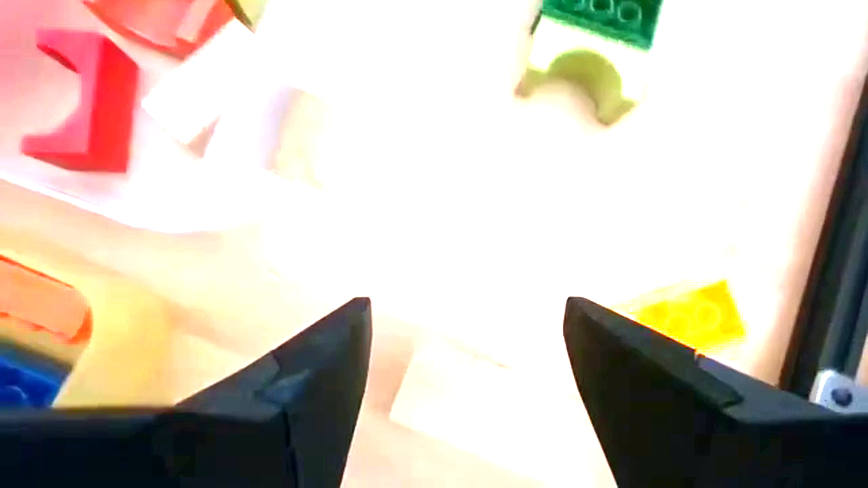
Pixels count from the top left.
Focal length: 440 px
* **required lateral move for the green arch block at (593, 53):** right
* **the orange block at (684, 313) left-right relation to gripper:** right
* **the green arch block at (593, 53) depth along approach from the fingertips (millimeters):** 152
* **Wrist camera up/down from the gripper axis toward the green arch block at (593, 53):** up
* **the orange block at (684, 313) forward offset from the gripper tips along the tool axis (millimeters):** 95
